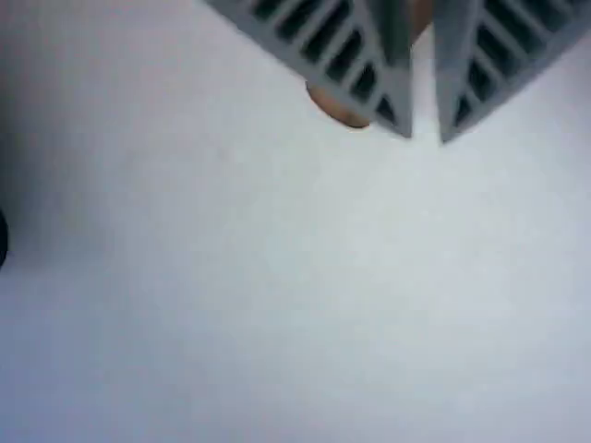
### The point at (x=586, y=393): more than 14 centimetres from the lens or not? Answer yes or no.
no

